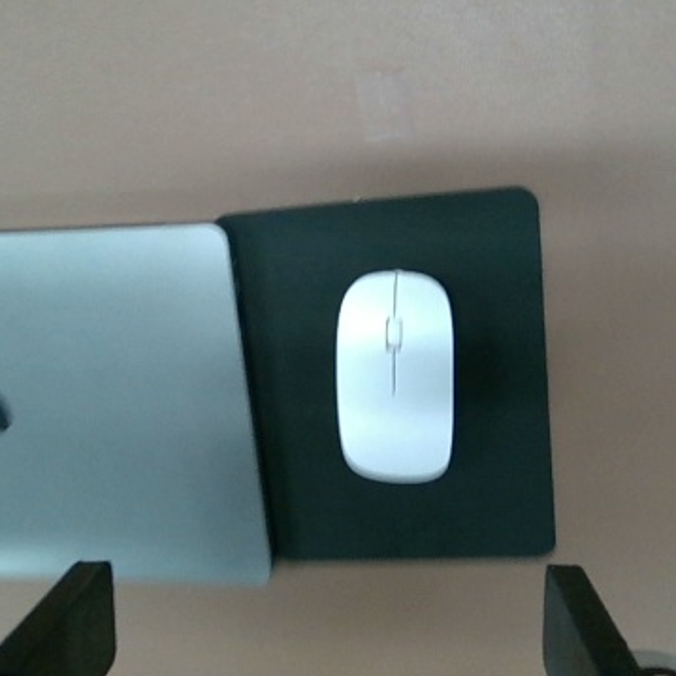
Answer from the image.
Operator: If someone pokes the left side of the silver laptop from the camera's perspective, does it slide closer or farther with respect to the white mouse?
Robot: closer
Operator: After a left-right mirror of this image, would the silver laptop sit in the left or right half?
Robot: right
